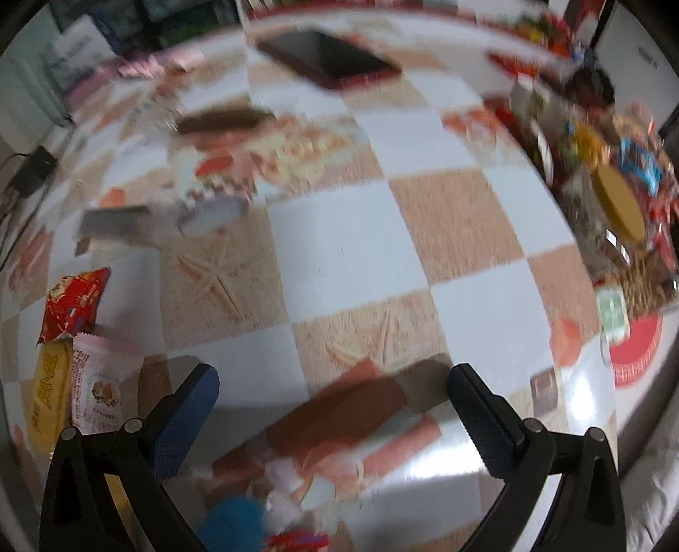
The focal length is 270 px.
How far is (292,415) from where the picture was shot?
107mm

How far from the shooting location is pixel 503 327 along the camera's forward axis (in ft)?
0.40

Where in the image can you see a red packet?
(71,304)

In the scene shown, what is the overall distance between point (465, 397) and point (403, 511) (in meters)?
0.07

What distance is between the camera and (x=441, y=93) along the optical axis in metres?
0.20

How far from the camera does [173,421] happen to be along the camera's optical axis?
0.07 m

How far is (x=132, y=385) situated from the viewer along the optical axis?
0.11 m

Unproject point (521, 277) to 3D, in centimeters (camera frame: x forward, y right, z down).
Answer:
(13.1, 10.4, -0.1)

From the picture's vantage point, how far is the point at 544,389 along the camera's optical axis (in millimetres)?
107

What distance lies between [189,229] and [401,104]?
18.4 centimetres

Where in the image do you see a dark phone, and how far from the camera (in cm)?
(328,59), 20.1 cm

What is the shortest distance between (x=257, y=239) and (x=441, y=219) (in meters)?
0.10

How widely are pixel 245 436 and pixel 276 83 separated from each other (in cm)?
26.7

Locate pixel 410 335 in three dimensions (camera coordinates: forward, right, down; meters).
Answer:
(0.121, 0.033, 0.027)

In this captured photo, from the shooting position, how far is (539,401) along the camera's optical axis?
4.12 inches

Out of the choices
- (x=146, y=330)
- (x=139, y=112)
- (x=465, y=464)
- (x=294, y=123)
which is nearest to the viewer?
(x=465, y=464)

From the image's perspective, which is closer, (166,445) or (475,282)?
(166,445)

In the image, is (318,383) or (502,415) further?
(318,383)

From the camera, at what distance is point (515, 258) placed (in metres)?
0.14

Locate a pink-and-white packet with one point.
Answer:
(101, 389)

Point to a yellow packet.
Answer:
[49, 400]
